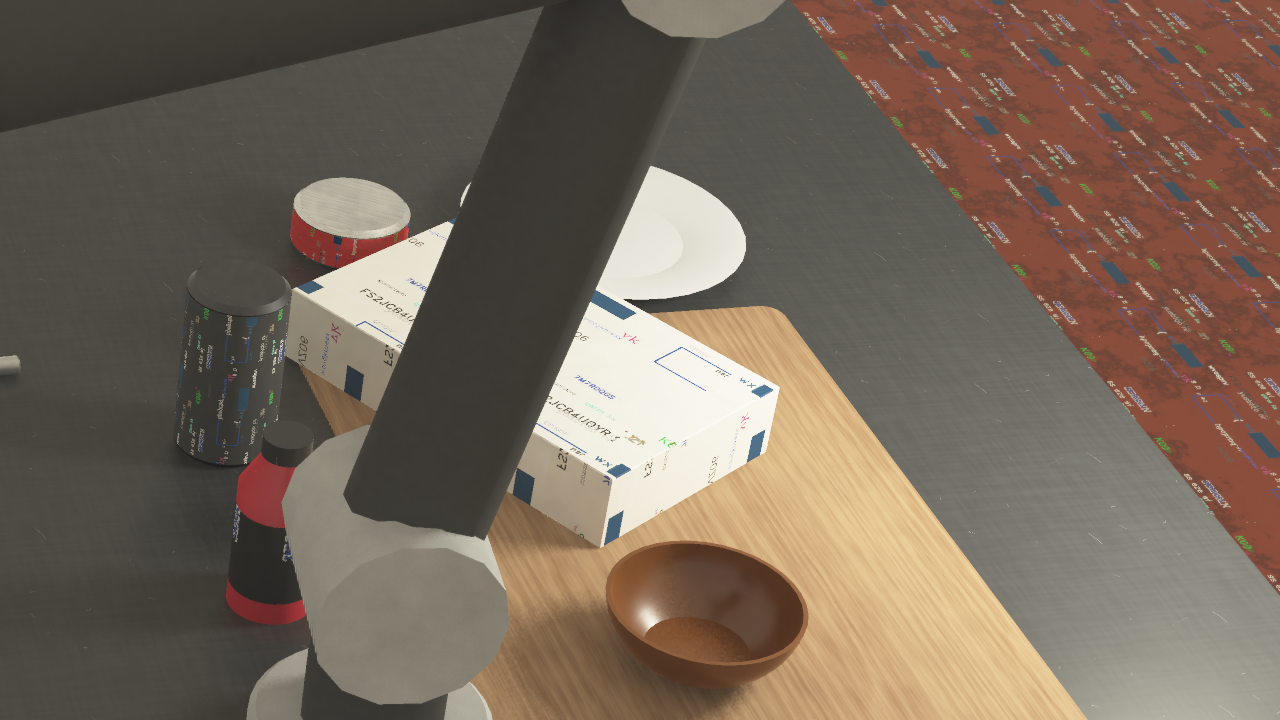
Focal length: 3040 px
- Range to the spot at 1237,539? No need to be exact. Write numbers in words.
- eleven feet
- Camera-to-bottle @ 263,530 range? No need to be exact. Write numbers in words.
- six feet
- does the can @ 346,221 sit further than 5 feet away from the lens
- yes
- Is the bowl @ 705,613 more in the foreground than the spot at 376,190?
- yes
